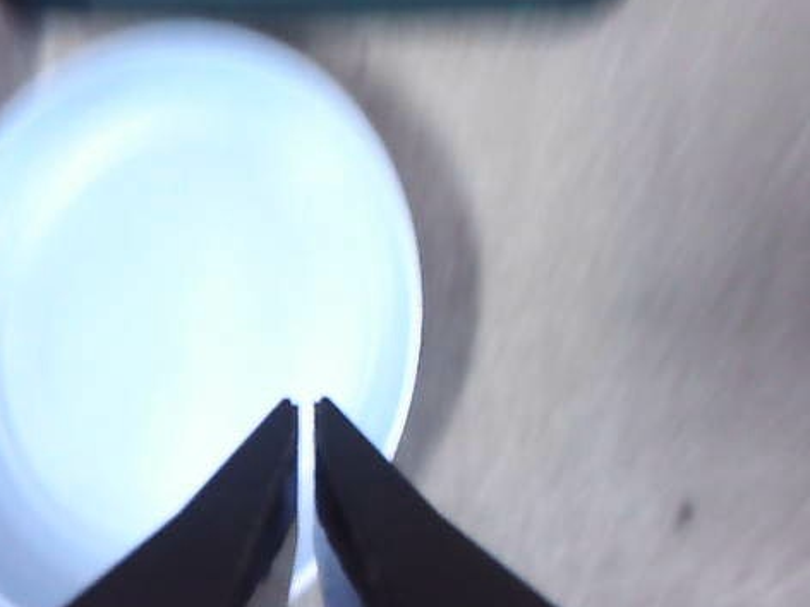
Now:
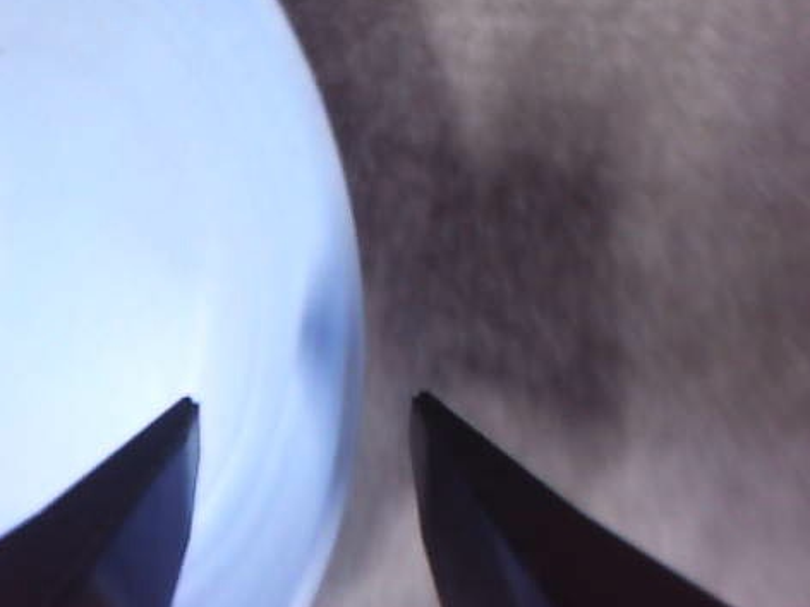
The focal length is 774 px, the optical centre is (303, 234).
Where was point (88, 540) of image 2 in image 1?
on the gripper
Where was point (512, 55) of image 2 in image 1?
[501, 173]
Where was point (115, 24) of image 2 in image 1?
[264, 161]
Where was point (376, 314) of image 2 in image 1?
[424, 322]
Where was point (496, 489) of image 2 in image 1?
on the gripper
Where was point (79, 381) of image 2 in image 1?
[220, 384]
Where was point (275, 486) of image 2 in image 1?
hidden
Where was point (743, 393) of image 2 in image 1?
[637, 349]
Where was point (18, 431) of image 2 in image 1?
[169, 424]
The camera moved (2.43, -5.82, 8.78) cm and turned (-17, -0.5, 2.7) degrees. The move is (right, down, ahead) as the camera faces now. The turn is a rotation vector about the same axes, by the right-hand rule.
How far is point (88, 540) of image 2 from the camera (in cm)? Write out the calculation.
Match in image 1: it moves with the camera, so can't triangulate
Depth by eye ≈ 7.9 cm
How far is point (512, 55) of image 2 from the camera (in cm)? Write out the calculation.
Match in image 1: (501, 173)
Lens distortion: small
Corrected for the turn = (501, 173) rotated by (17, 0.5, -2.7) degrees = (514, -82)
Disparity in y = -82 - 55 = -137 px
Pixels from centre = -82 - 234 = -316 px
Depth = (focal length · move down - pixels from centre · move ahead) / disparity = (774 · (-5.82) - (-316) · 8.78) / (-137) = (-4504.68 - (-2774.48)) / (-137) = -1730.2 / (-137) = 12.6 cm
